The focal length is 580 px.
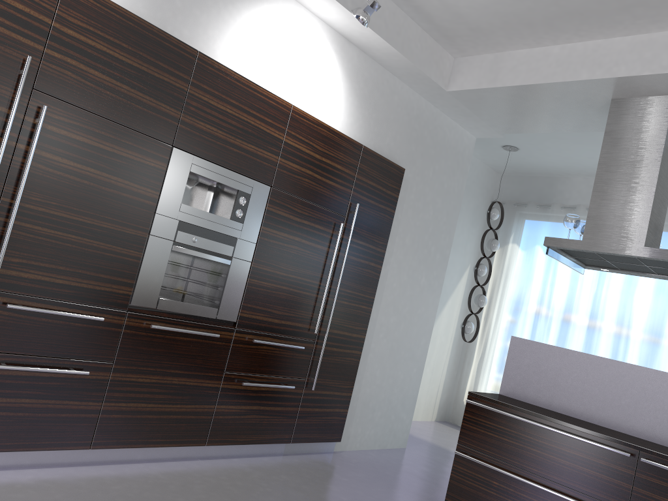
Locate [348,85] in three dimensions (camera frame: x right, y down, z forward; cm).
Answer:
(11, -128, 451)

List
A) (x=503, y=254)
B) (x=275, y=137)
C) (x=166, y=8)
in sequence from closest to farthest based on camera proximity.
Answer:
(x=166, y=8) < (x=275, y=137) < (x=503, y=254)

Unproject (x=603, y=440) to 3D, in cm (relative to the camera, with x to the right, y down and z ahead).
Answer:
(158, 111, 338)

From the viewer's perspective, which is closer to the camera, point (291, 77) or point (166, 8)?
point (166, 8)

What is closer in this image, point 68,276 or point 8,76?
point 8,76

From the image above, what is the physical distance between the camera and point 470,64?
4.85 m

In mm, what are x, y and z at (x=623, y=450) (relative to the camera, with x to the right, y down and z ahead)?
(1651, 1141, 3301)

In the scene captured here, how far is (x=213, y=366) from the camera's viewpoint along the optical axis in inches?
150

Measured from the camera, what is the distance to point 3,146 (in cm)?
273

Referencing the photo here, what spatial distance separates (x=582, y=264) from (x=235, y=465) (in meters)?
3.22

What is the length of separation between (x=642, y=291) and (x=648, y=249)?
299cm

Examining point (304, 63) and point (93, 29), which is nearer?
point (93, 29)

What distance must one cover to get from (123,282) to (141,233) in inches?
11.7

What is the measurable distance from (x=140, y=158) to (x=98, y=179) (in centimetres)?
27

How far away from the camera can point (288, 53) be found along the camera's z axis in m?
4.03

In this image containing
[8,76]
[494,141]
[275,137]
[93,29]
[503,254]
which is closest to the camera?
[8,76]

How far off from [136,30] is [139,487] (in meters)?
2.50

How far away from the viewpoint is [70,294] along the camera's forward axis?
3.08 metres

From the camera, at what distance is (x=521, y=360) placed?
429cm

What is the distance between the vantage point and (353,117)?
4596 millimetres

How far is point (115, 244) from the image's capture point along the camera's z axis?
3.23 m

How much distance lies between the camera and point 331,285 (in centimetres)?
454

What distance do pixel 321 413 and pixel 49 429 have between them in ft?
7.02
